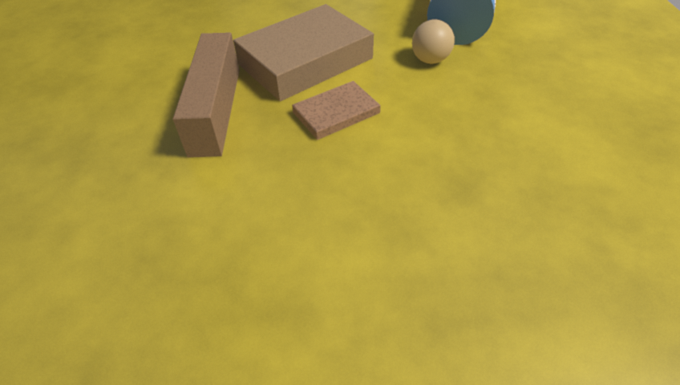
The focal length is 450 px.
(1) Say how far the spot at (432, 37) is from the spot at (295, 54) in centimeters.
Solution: 13
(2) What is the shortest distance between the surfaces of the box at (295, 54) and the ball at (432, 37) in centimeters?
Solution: 4
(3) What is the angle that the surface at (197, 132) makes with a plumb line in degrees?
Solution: 0
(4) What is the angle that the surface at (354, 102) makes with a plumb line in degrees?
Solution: 90
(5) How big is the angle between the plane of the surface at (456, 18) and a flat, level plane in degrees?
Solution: 90
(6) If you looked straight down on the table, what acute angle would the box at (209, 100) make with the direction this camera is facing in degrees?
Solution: 0
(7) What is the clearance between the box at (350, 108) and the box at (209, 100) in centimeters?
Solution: 5
